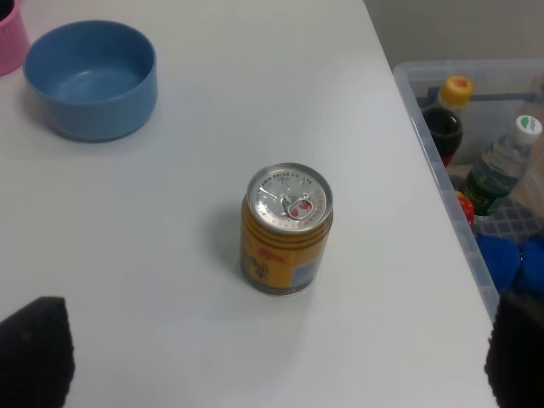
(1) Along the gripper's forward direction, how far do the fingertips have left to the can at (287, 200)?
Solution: 22.4 cm
